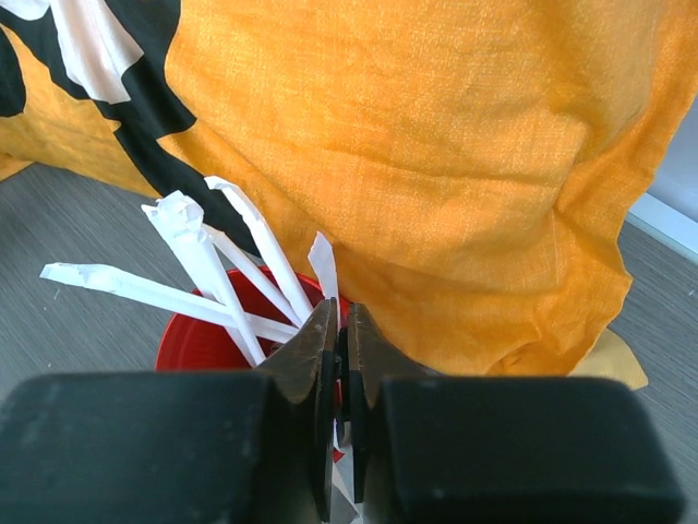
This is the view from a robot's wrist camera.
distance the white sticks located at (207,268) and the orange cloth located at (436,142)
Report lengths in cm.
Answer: It's about 11.2 centimeters.
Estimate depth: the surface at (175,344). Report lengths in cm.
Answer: Estimated at 21.9 centimeters.
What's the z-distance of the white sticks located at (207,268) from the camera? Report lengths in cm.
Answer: Its depth is about 18.3 centimeters.
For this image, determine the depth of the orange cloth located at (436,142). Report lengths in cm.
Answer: Looks like 18.5 centimeters.
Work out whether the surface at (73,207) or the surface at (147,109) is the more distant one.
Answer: My answer is the surface at (73,207).
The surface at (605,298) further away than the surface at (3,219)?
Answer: no
